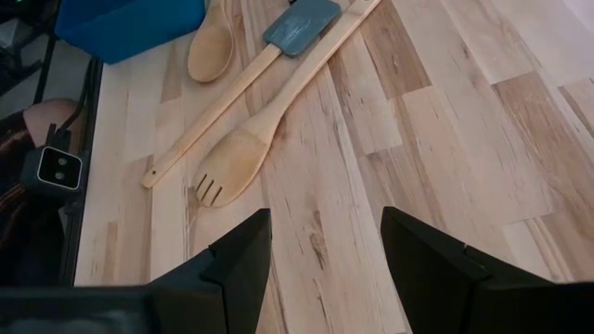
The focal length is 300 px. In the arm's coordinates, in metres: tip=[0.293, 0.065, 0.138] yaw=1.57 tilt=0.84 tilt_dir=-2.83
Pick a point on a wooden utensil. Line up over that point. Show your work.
Wooden utensil: pixel (229, 166)
Going straight down, the gripper lands at: (379, 263)
Offset right in the image ≈ -0.135 m
Offset up in the image ≈ 0.096 m
Image right, in the arm's axes = (cos(yaw), sin(yaw)) = (cos(1.57), sin(1.57)) = (0.001, 1.000)
Image up, in the arm's axes = (-sin(yaw), cos(yaw)) = (-1.000, 0.001)
Move = offset right × image right + offset up × image up = -0.135 × (0.001, 1.000) + 0.096 × (-1.000, 0.001) = (-0.096, -0.135) m
Target = tip + move = (0.293, 0.065) + (-0.096, -0.135) = (0.197, -0.070) m
Distance to move = √((-0.096)² + (-0.135)²) = 0.166 m
Lined up before moving (within 0.02 m)? 0.166 ≥ 0.02, so no
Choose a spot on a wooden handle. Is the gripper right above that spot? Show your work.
Wooden handle: pixel (269, 55)
Going straight down, the gripper lands at: (379, 263)
Offset right in the image ≈ -0.099 m
Offset up in the image ≈ 0.233 m
Image right, in the arm's axes = (cos(yaw), sin(yaw)) = (cos(1.57), sin(1.57)) = (0.001, 1.000)
Image up, in the arm's axes = (-sin(yaw), cos(yaw)) = (-1.000, 0.001)
Move = offset right × image right + offset up × image up = -0.099 × (0.001, 1.000) + 0.233 × (-1.000, 0.001) = (-0.233, -0.099) m
Target = tip + move = (0.293, 0.065) + (-0.233, -0.099) = (0.060, -0.034) m
Distance to move = √((-0.233)² + (-0.099)²) = 0.253 m
Lined up (within 0.02 m)? 0.253 ≥ 0.02, so no
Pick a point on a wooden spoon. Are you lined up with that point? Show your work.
Wooden spoon: pixel (211, 47)
Going straight down, the gripper lands at: (379, 263)
Offset right in the image ≈ -0.181 m
Offset up in the image ≈ 0.269 m
Image right, in the arm's axes = (cos(yaw), sin(yaw)) = (cos(1.57), sin(1.57)) = (0.001, 1.000)
Image up, in the arm's axes = (-sin(yaw), cos(yaw)) = (-1.000, 0.001)
Move = offset right × image right + offset up × image up = -0.181 × (0.001, 1.000) + 0.269 × (-1.000, 0.001) = (-0.269, -0.181) m
Target = tip + move = (0.293, 0.065) + (-0.269, -0.181) = (0.024, -0.116) m
Distance to move = √((-0.269)² + (-0.181)²) = 0.324 m
Lined up (within 0.02 m)? 0.324 ≥ 0.02, so no
